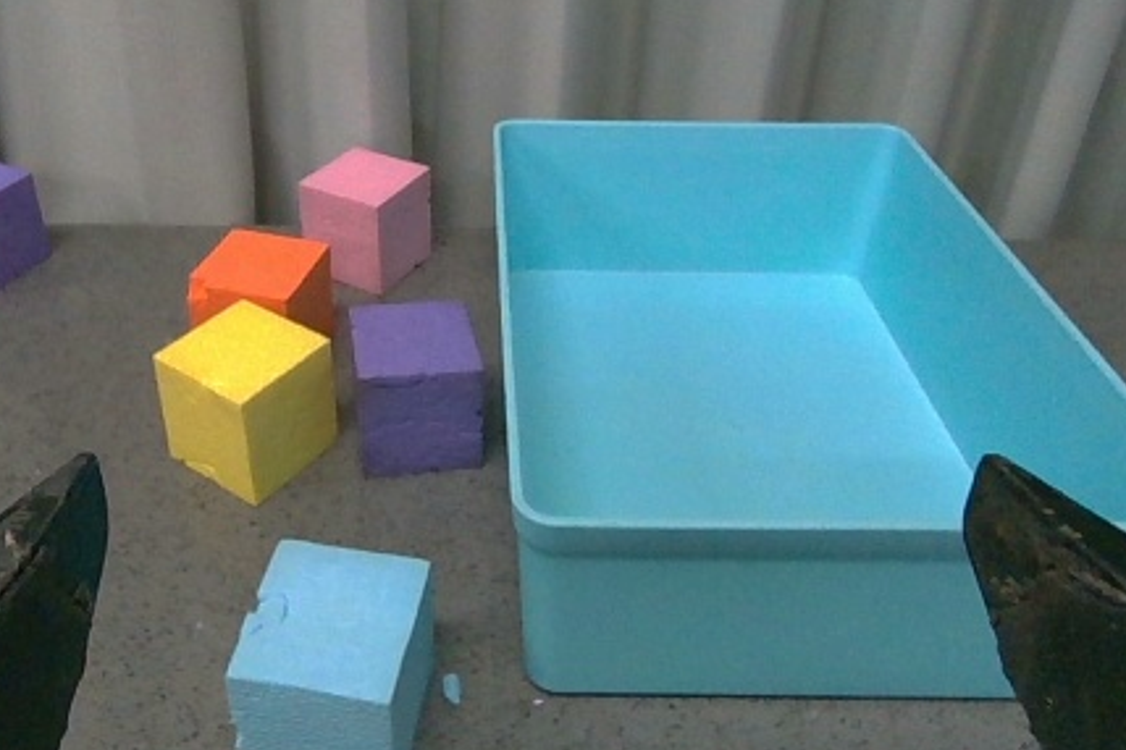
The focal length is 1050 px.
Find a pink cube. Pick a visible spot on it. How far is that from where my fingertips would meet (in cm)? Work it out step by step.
Where the fingertips would meet: pixel (511, 483), depth ≈ 10.0 cm
Pink cube: pixel (366, 197), depth ≈ 63.2 cm
Forward = object depth − fingertip depth = 63.2 − 10.0 = 53.2 cm
Right of the fingertips ≈ -4.6 cm
Down from the fingertips ≈ -5.3 cm
Distance = √(forward² + right² + down²) = √(53.2² + (-4.6)² + (-5.3)²) = 53.7 cm
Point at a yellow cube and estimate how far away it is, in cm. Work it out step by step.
Pixel: (245, 378)
Edge pixels: (196, 329), (303, 465)
Span in pixels = √((303 − 196)² + (465 − 329)²) = 173 px
Actual span ≈ 8.3 cm
Depth = focal length × actual span / span in pixels = 1050 × 8.3 / 173 = 50.4 cm
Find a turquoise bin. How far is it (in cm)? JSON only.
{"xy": [775, 339], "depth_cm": 59.8}
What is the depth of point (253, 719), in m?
0.354
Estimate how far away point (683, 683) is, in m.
0.391
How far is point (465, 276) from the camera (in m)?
0.672
